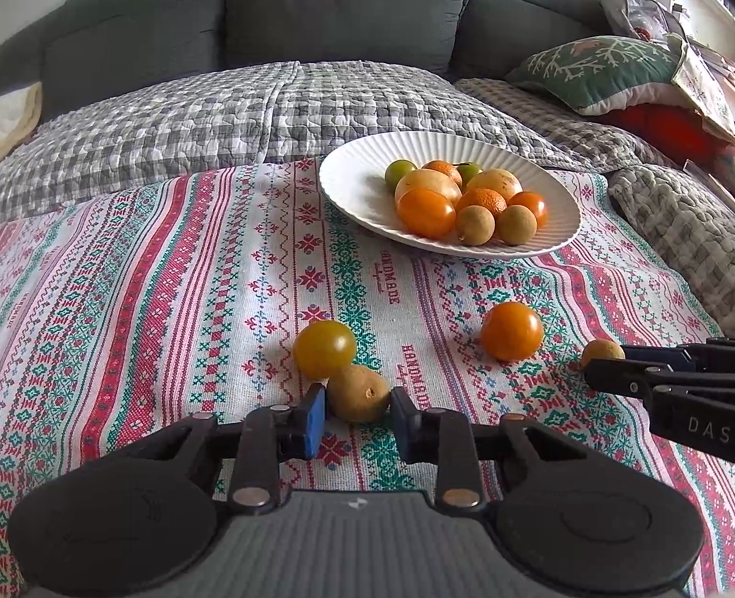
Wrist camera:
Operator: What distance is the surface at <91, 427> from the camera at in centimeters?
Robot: 13.6
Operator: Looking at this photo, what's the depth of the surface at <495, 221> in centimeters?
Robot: 22.4
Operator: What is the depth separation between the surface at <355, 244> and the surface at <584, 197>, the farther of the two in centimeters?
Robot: 10.2
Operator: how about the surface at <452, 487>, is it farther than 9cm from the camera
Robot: No.
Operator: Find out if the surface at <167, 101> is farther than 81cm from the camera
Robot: No.
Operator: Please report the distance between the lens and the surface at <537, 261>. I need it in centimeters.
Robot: 25.2
